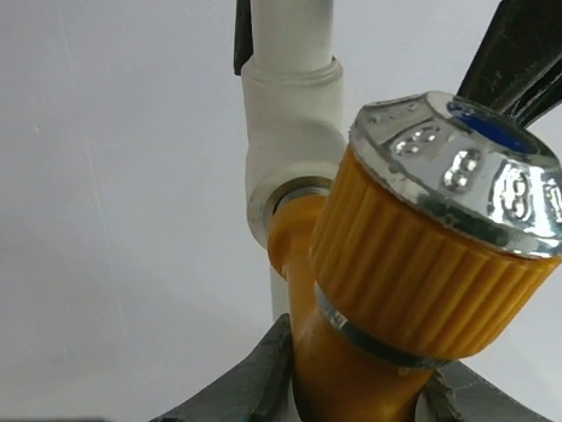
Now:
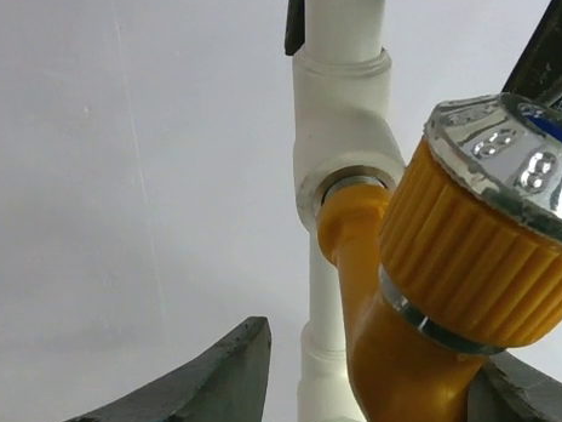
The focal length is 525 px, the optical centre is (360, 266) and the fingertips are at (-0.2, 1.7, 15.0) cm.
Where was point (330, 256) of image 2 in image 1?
[280, 270]
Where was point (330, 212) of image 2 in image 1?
[277, 225]
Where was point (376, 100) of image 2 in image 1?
[327, 109]
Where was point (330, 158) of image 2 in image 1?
[279, 169]
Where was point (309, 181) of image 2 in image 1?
[258, 193]
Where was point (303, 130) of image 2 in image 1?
[253, 142]
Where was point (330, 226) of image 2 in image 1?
[278, 239]
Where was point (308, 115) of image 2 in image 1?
[257, 126]
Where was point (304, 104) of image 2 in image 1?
[253, 115]
